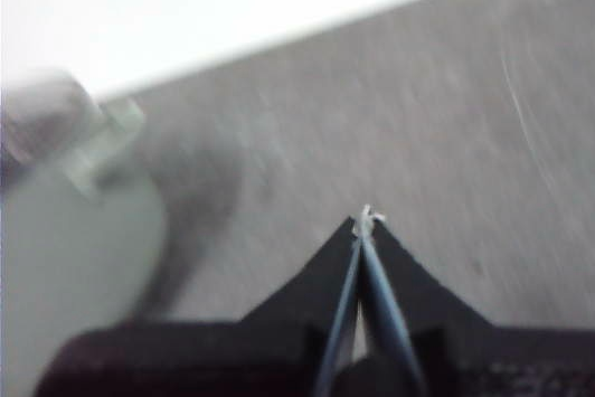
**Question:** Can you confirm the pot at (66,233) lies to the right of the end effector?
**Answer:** No.

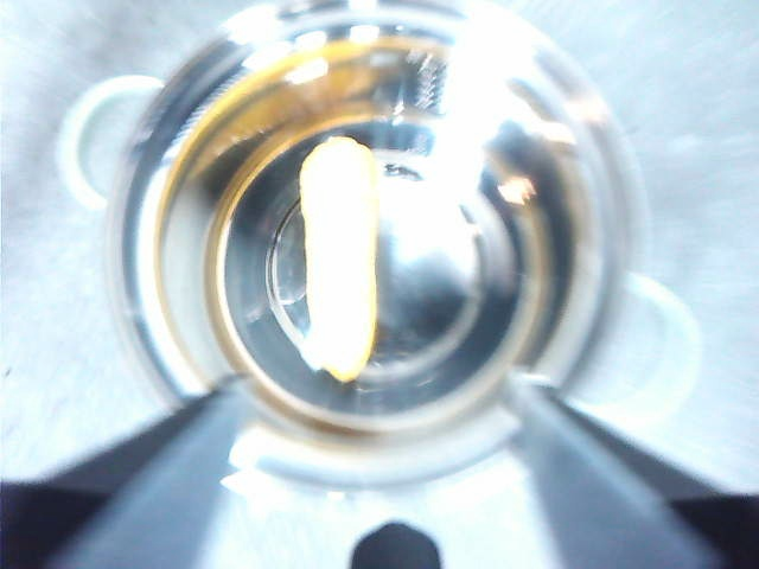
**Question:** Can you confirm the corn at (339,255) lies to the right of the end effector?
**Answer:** No.

